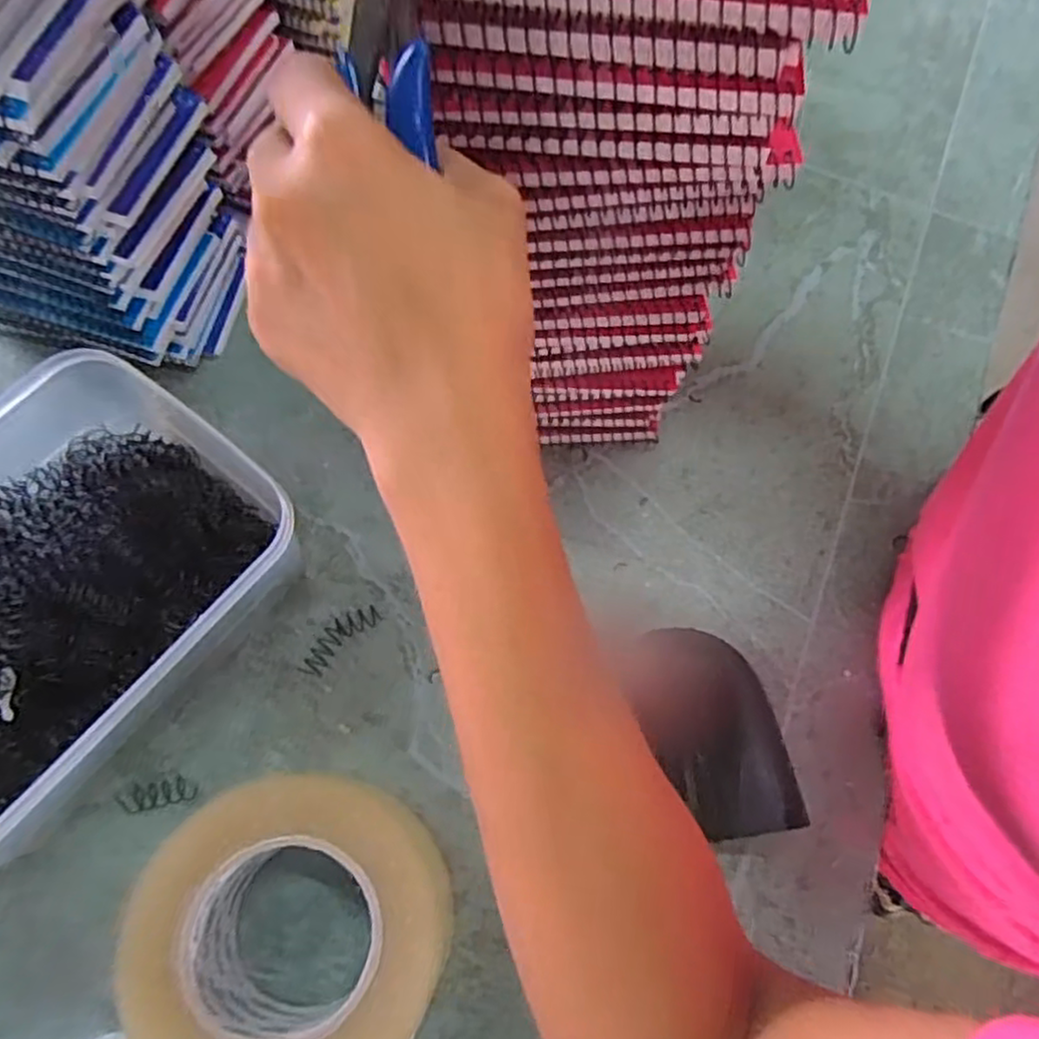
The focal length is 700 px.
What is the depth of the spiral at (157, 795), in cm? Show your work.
Endpoints: (115, 801), (199, 788)
Real size ≈ 4.3 cm
Size in the image = √((199 − 115)² + (801 − 788)²) = 85 px
Depth = focal length × real size ÷ size in the image = 700 × 4.3 ÷ 85 = 35.4 cm
